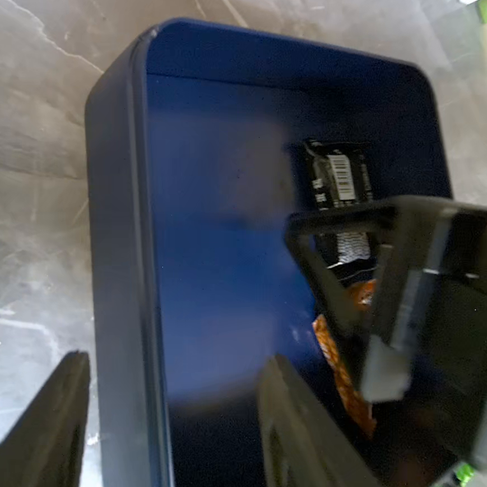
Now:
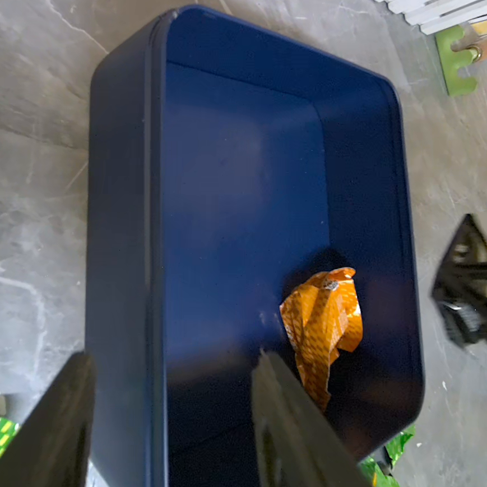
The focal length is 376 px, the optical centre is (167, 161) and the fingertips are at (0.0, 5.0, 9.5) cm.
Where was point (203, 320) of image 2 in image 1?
[219, 344]
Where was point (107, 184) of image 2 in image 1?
[104, 214]
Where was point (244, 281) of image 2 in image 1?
[267, 299]
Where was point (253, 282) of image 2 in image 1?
[278, 300]
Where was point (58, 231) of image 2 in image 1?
[67, 267]
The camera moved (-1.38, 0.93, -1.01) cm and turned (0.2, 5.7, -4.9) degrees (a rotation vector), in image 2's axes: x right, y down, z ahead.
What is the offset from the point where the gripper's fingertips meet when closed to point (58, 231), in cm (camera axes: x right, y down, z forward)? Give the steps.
Same point in image 1: (67, 267)
Lens distortion: small
Without the rotation = (67, 267) rotated by (-0.2, -5.7, 4.9) degrees = (16, 261)
Shift in x = 16 - 58 = -42 px
Pixels from centre = 16 - 167 = -151 px
Depth = (focal length * move right - pixels from centre * move ahead) / shift = (376 * (-1.38) - (-151) * (-1.01)) / (-42) = (-518.88 - 152.51) / (-42) = -671.39 / (-42) = 16.0 cm
Right of the camera: about -4.7 cm
Down from the camera: about 2.8 cm
Offset = (right, down, depth) - fingertips = (-4.7, 2.8, 16.0) - (0.0, 5.0, 9.5) = (-4.7, -2.2, 6.5) cm
Is that point where the fingertips would close? no
